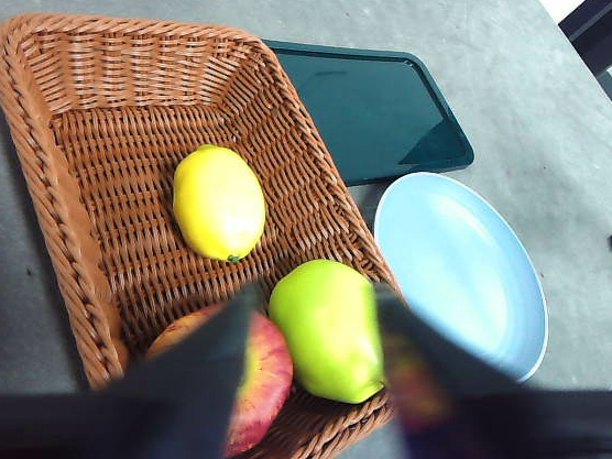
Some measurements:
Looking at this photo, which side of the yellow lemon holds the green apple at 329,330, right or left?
right
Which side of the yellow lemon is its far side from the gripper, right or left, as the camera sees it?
left
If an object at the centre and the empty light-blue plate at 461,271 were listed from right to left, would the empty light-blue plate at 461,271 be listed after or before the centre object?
before
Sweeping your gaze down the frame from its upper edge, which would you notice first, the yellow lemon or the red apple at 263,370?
the yellow lemon
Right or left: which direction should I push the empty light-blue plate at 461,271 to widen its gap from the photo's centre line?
right
